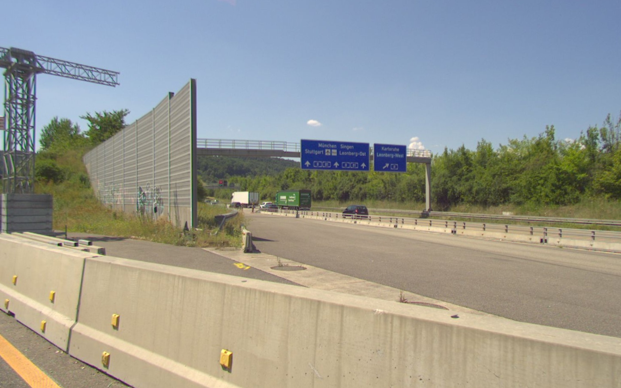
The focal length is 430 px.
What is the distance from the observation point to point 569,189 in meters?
41.5

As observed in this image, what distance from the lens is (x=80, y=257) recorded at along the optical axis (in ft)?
27.0

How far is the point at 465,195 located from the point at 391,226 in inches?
1123

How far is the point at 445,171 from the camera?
59742 millimetres

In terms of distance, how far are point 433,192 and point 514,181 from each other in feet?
36.0

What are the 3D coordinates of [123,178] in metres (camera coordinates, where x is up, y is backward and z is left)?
(1.02, -29.64, 12.64)

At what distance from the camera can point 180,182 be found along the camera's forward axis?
1748 cm

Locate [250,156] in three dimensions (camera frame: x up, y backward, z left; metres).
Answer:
(4.10, -48.38, 6.73)

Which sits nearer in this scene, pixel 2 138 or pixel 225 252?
pixel 225 252

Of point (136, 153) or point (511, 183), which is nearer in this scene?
point (136, 153)

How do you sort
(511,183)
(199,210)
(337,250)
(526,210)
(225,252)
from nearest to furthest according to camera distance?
(225,252), (337,250), (199,210), (526,210), (511,183)

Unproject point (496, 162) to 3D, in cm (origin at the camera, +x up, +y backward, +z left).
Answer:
(382, -5149, -2291)

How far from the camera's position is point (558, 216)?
41.3m

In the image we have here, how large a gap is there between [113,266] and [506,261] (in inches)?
388

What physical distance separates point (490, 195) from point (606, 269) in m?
43.2

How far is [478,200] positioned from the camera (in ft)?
167

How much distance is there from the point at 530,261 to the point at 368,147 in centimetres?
4227

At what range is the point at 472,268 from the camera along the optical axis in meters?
9.80

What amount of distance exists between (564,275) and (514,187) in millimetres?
42753

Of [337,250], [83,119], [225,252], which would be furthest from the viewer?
[83,119]

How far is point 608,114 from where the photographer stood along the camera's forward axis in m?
43.1

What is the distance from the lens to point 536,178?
4590cm
